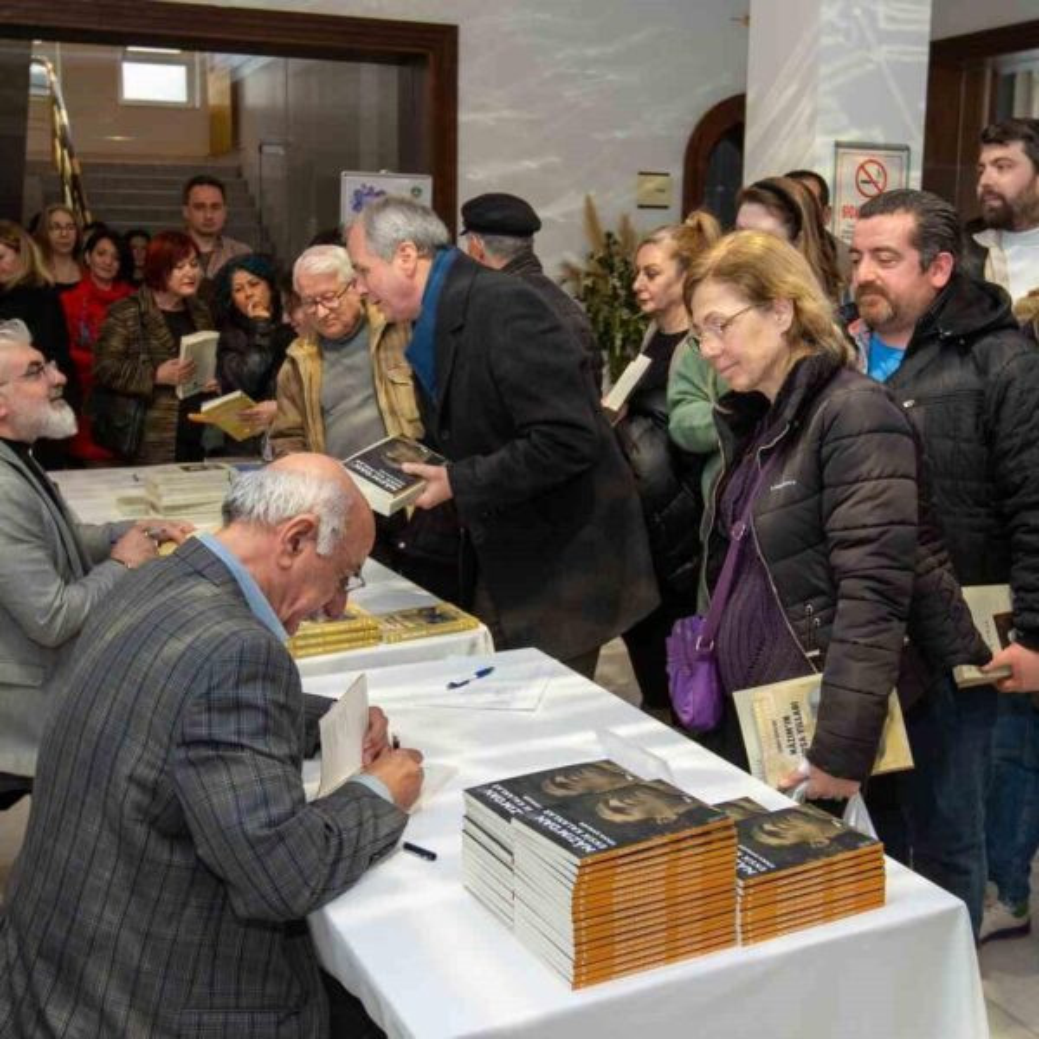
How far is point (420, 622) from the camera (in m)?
3.006
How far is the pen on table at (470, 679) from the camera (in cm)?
262.5
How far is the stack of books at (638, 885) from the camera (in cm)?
156.0
